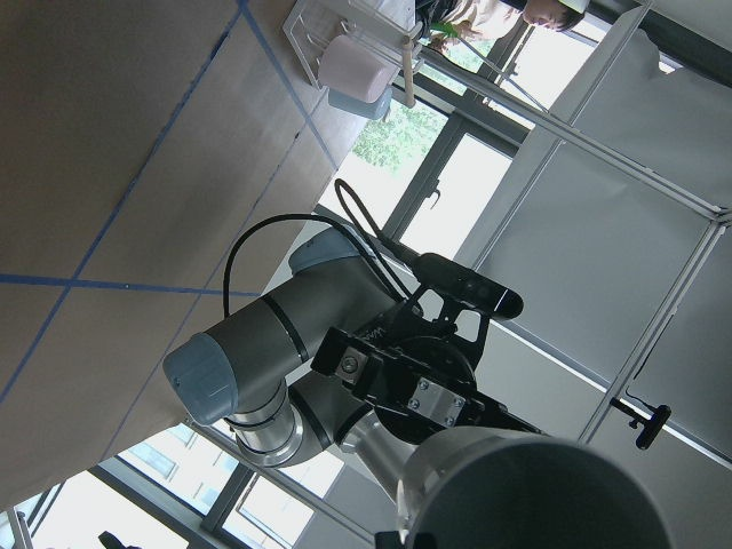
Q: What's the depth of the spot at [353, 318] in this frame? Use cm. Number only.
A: 52.5
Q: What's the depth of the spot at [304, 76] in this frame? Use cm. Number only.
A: 91.5
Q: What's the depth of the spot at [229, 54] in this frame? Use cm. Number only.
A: 67.6
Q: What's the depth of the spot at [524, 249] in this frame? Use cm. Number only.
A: 264.8
